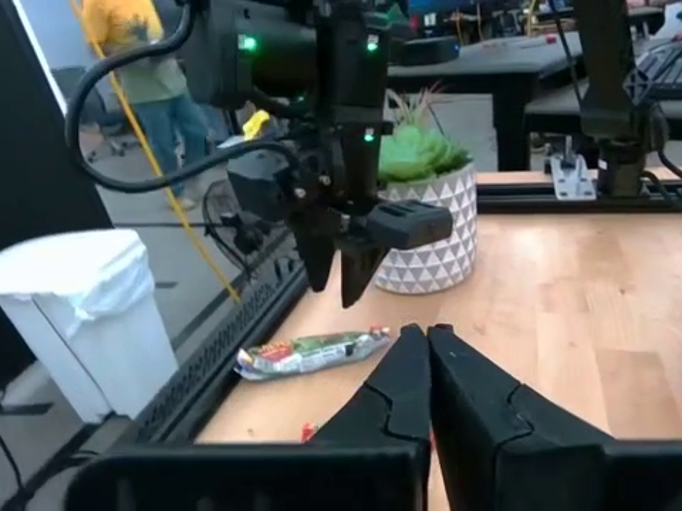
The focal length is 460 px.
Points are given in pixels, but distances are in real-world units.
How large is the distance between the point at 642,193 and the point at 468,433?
632 millimetres

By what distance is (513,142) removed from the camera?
3.238ft

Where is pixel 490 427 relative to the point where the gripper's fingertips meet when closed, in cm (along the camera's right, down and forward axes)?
(0.1, 0.3, -4.7)

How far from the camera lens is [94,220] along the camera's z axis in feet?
7.09

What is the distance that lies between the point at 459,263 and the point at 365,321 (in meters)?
0.12

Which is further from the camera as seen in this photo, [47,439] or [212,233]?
[212,233]

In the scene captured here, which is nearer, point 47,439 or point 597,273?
point 597,273

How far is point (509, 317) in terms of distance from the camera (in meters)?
0.43

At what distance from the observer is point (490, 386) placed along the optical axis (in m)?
0.07

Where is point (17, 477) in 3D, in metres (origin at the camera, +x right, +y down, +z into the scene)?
(-0.967, 0.670, 1.449)

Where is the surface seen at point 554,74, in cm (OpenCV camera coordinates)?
(45.5, -38.5, 94.2)

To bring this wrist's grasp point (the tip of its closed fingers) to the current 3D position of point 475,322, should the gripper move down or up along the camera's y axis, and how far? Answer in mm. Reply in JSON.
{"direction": "down", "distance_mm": 45}

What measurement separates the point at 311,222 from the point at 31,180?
6.555 feet

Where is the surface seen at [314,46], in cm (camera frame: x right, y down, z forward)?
(-1.5, -12.6, 28.0)

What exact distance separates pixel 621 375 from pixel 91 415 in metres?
1.70

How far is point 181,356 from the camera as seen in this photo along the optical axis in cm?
185.8

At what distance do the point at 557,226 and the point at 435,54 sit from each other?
64.9 centimetres

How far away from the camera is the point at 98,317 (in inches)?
52.06

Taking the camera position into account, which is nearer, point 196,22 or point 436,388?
point 436,388

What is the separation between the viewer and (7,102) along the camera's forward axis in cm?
183.9

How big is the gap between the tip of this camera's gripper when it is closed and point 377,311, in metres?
0.37

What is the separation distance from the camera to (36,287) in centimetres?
126.7

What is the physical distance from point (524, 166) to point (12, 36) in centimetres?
198.5

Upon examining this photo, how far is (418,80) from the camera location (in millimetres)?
1033

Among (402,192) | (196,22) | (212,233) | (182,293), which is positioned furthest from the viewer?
(182,293)

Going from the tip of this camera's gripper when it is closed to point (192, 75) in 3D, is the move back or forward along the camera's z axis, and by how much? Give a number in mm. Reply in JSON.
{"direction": "forward", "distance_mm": 170}

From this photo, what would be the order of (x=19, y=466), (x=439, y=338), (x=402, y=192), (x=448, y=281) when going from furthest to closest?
(x=19, y=466), (x=448, y=281), (x=402, y=192), (x=439, y=338)
